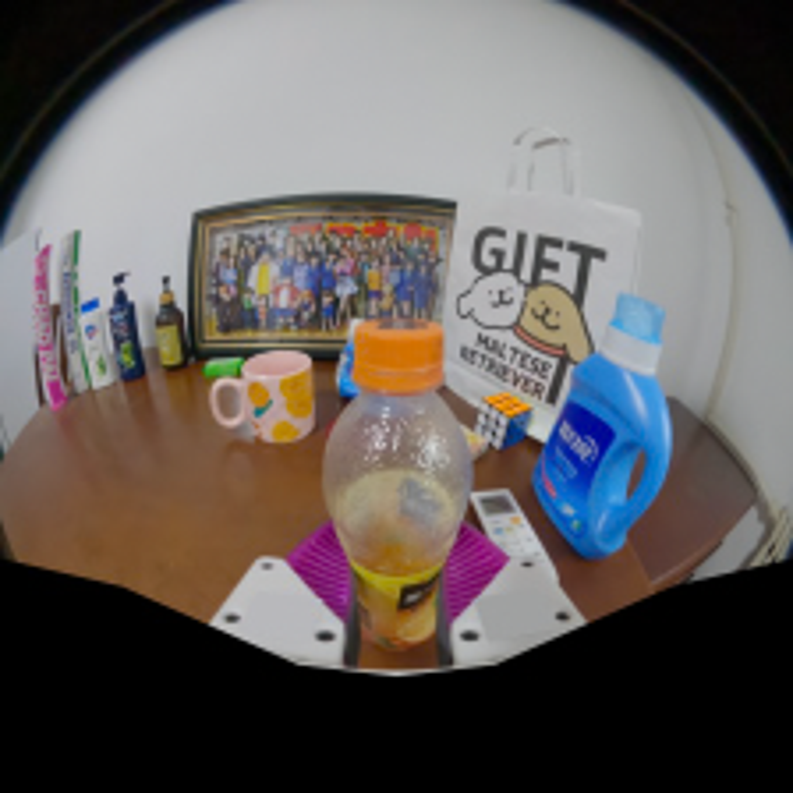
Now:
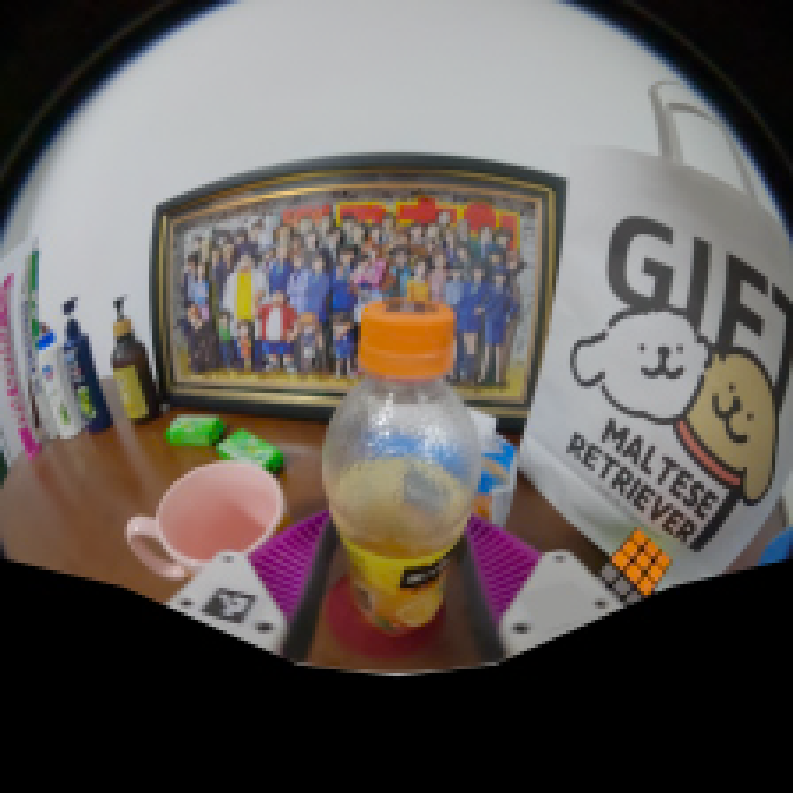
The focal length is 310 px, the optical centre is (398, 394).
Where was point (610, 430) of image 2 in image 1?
[479, 339]
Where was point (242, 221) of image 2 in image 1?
[261, 230]
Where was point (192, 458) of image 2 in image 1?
hidden
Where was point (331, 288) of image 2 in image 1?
[321, 275]
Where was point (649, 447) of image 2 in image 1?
[502, 344]
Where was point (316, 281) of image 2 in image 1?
[312, 271]
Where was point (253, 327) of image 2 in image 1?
[268, 299]
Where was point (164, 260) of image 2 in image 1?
[200, 252]
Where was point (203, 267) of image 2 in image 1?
[233, 259]
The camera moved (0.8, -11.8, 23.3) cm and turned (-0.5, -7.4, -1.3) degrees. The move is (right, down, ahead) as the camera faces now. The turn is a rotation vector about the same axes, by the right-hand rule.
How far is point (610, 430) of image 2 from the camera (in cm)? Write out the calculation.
Match in image 1: (479, 339)
Lens distortion: too large to triangulate
Depth by eye ≈ 21.7 cm
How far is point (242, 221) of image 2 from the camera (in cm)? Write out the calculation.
Match in image 1: (261, 230)
Lens distortion: too large to triangulate
Depth by eye ≈ 34.1 cm
